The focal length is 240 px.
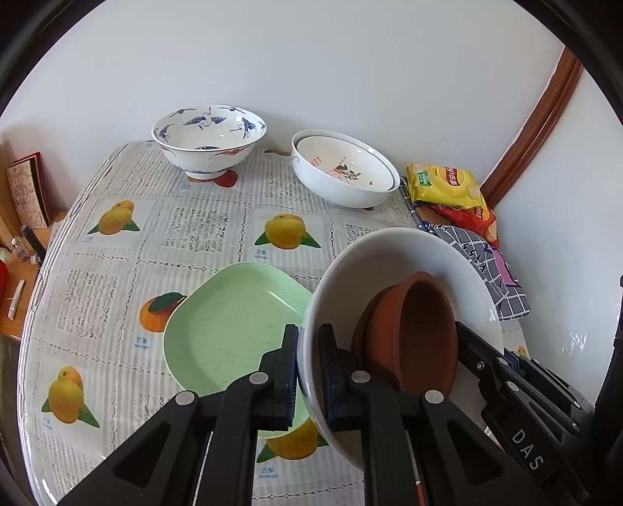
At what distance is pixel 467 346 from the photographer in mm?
111

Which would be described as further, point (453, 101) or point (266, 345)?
point (453, 101)

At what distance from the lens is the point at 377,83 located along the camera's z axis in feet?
1.144

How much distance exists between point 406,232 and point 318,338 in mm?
68

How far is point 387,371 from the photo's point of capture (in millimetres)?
82

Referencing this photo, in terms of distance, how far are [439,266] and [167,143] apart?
404 millimetres

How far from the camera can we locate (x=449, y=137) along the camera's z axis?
17.72 inches

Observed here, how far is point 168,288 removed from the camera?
0.753ft

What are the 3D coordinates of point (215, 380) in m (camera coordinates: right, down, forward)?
(-0.081, 0.096, 0.184)

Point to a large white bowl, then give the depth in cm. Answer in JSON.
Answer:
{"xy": [393, 264], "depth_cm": 12.4}

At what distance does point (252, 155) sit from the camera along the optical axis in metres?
0.408

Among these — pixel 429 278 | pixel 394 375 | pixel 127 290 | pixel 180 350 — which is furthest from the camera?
pixel 127 290

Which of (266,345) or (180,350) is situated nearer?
(180,350)

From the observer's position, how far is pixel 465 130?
0.428 meters

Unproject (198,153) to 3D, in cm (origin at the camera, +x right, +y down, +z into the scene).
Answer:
(-13.7, -14.9, 25.3)

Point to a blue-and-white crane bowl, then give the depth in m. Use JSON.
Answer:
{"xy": [208, 139], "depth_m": 0.357}

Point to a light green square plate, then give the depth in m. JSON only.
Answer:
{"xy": [229, 327], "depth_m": 0.215}

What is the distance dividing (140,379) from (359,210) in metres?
0.397

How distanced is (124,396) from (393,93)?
63.2 cm

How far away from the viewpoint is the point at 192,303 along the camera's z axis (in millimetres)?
194
